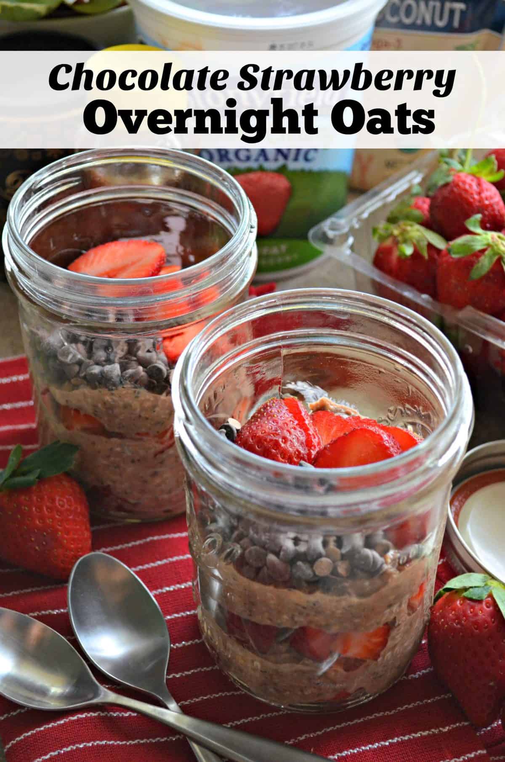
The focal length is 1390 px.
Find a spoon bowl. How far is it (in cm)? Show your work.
Pixel: (118, 623)
Opposite edges: (83, 555), (156, 693)
Size in the image = √((156 − 83)² + (693 − 555)²) = 156 px
Actual size ≈ 5.3 cm
Distance from the camera = focal length × actual size / size in the image = 1390 × 5.3 / 156 = 47.2 cm
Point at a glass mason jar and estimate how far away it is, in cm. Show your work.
Pixel: (304, 526)
Opposite edges: (306, 709), (328, 292)
Size in the image = √((328 − 306)² + (709 − 292)²) = 418 px
Actual size ≈ 13.2 cm
Distance from the camera = focal length × actual size / size in the image = 1390 × 13.2 / 418 = 43.9 cm
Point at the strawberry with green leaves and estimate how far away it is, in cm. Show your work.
Pixel: (409, 254)
Opposite edges: (383, 224), (435, 292)
Size in the image = √((435 − 383)² + (292 − 224)²) = 86 px
Actual size ≈ 3.6 cm
Distance from the camera = focal length × actual size / size in the image = 1390 × 3.6 / 86 = 58.2 cm
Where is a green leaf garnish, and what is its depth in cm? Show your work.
Pixel: (409, 237)
Opposite edges: (372, 230), (446, 244)
Size in the image = √((446 − 372)² + (244 − 230)²) = 75 px
Actual size ≈ 3.2 cm
Distance from the camera = focal length × actual size / size in the image = 1390 × 3.2 / 75 = 59.3 cm
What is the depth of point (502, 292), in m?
0.560
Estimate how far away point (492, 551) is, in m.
0.503
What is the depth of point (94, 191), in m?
0.546
